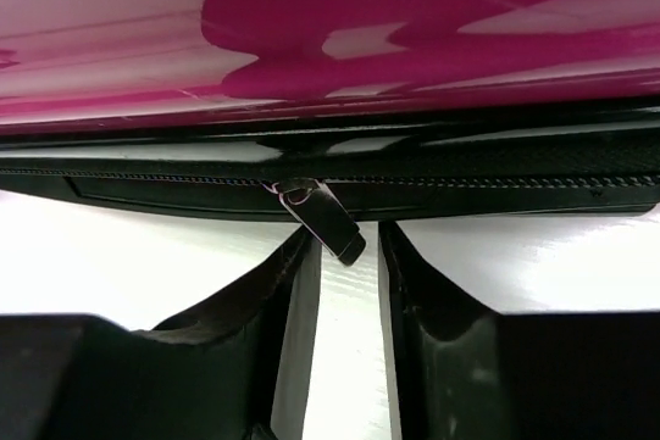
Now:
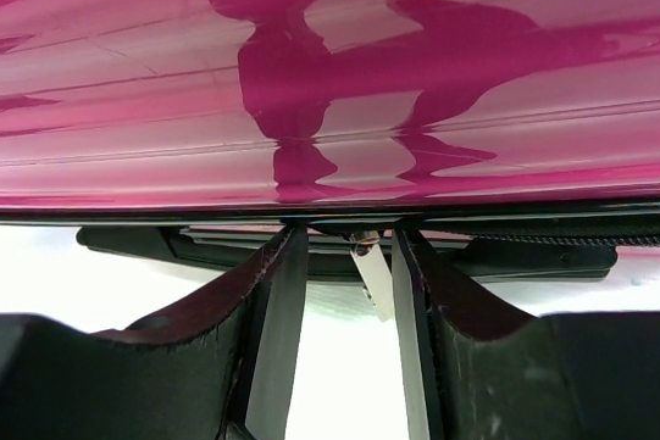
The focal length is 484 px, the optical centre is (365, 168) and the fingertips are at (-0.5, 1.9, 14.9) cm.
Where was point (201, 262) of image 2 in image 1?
[111, 201]
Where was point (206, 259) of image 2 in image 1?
[116, 197]
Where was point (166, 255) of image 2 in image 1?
[65, 193]
